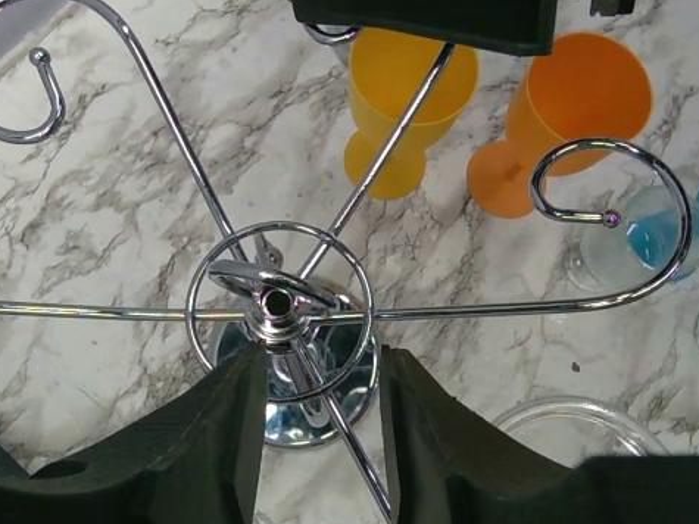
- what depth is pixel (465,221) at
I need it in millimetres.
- 526 mm
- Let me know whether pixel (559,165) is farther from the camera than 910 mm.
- no
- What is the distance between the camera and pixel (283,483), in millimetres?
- 466 mm
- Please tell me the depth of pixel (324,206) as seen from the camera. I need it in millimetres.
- 520 mm
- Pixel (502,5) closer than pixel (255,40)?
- yes
